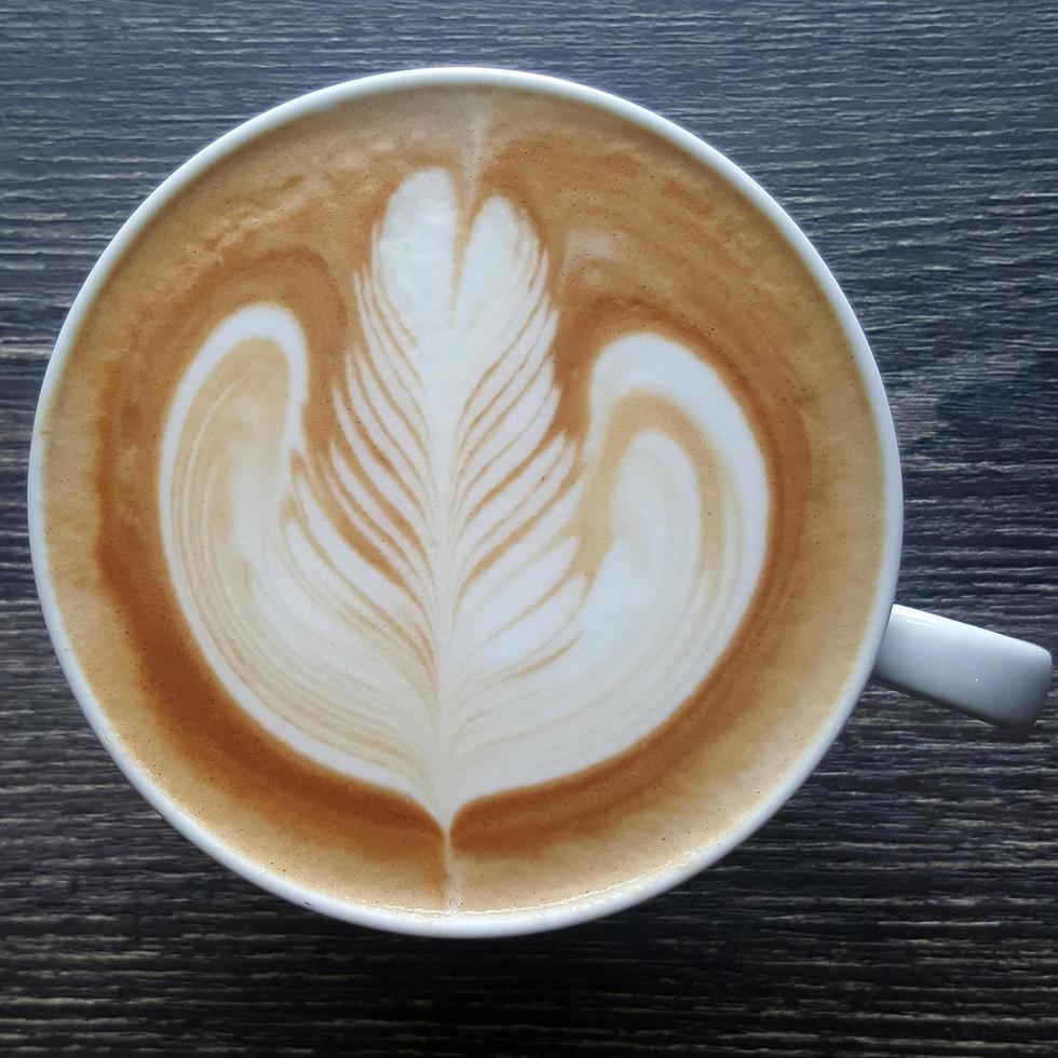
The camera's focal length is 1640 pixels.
190 mm: is the cup rim at pixel x=565, y=908 wider than that? Return a boolean.
Answer:
false
How wide is the coffee cup at pixel x=475, y=506 where the fingers would close on it? Give it in mm. No need to be exact.
Answer:
roughly 104 mm
What's the as-the-crow-flies distance from the coffee cup at pixel x=475, y=506 to the cup rim at pixel x=565, y=908? Give it in mm. No need to be exact.
Answer:
roughly 50 mm
Compute the depth of the cup rim at pixel x=565, y=908 in camera coordinates. Give it in mm. No need to be exact.
Answer:
roughly 199 mm
